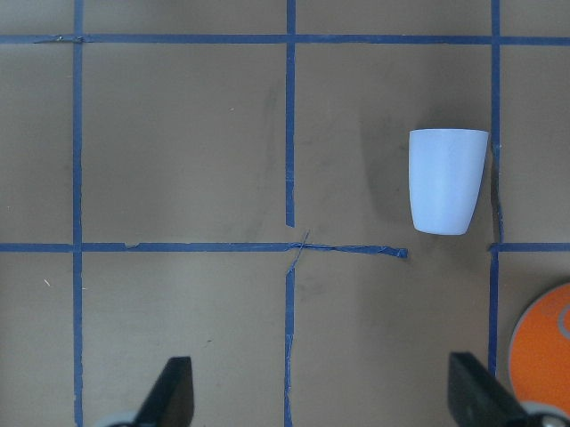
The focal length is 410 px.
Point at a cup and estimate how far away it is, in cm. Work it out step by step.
Pixel: (446, 156)
Edges: (448, 129), (448, 234)
Apparent span = 234 - 129 = 105 px
Physical span: about 10.5 cm
Distance from the camera = focal length * physical span / apparent span = 410 * 10.5 / 105 = 41.0 cm
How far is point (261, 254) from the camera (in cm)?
47.6
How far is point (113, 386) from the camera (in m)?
0.478
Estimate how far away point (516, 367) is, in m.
0.455
